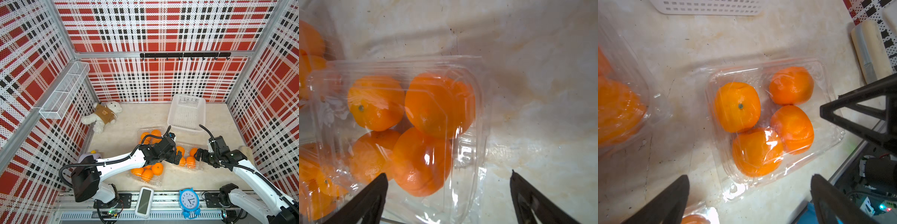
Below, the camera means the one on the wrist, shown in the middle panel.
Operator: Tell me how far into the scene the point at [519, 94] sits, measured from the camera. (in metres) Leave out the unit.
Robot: 0.15
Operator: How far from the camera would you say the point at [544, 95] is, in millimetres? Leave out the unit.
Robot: 143
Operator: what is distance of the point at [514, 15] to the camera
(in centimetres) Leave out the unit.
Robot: 14
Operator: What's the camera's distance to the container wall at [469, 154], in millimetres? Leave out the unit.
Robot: 183
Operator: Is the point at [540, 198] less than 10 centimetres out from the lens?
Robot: Yes.
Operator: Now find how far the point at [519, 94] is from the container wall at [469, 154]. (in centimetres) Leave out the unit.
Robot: 10
